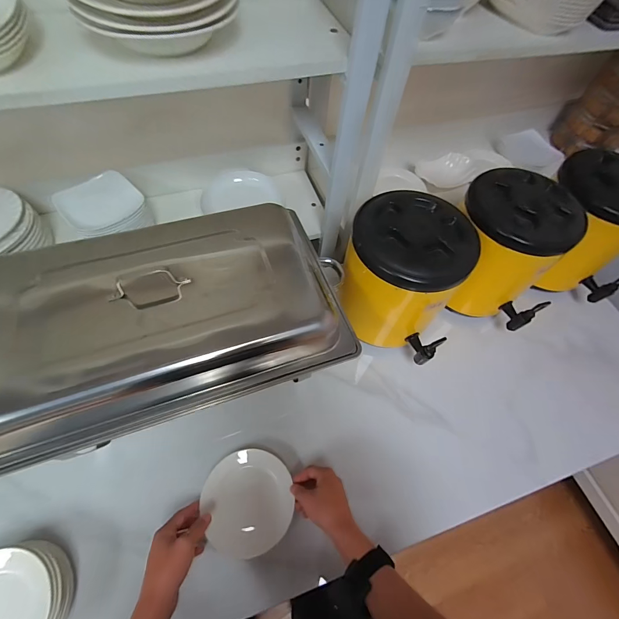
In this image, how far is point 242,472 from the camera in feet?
1.867

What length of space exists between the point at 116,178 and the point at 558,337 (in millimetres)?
1091

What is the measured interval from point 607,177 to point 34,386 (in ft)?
3.671

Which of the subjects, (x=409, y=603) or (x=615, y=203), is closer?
(x=409, y=603)

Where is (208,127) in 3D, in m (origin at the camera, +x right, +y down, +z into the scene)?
(-0.256, -0.462, 0.821)

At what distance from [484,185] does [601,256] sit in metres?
0.413

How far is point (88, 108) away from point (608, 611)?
2.215 m

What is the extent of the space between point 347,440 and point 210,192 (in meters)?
0.637

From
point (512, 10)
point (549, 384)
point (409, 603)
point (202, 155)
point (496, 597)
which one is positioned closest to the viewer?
point (409, 603)

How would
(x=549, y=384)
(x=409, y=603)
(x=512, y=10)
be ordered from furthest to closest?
(x=549, y=384), (x=512, y=10), (x=409, y=603)

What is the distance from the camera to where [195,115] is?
31.17 inches

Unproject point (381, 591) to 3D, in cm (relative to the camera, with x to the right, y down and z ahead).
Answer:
(8.6, 33.5, 38.4)

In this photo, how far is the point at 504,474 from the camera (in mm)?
658

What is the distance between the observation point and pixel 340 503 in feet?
1.613

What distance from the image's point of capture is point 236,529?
0.540 m

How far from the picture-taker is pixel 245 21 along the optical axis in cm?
53.0

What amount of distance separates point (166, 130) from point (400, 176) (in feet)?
1.962

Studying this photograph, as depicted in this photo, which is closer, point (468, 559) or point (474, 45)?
point (474, 45)

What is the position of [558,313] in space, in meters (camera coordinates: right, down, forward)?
(0.610, 0.009, 0.793)

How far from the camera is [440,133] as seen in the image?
1155 millimetres

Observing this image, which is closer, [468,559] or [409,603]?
[409,603]

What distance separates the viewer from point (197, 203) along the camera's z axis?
0.760 m

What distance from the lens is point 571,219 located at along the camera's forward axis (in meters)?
0.590
